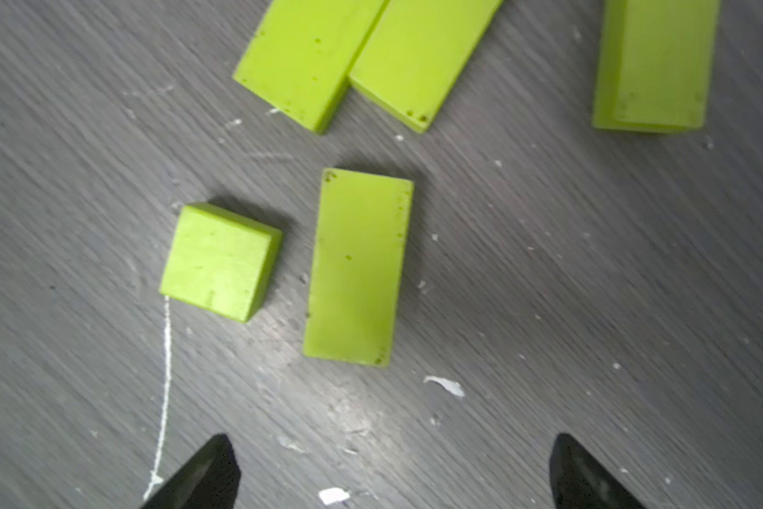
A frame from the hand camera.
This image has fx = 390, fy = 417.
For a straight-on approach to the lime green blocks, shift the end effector 1.6 cm left and 2.1 cm up.
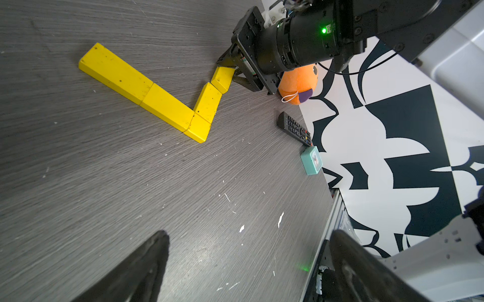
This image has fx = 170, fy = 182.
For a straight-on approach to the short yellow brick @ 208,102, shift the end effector 6.0 cm left and 2.5 cm up.
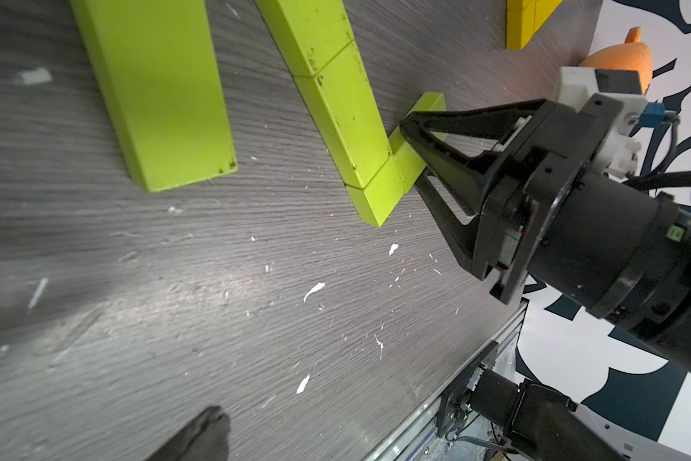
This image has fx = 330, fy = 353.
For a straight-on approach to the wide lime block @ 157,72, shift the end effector 6.4 cm left and 8.7 cm up.
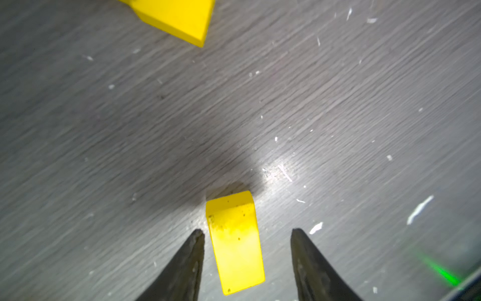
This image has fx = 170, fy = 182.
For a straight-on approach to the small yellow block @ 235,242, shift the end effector 0.6 cm left and 0.9 cm down.
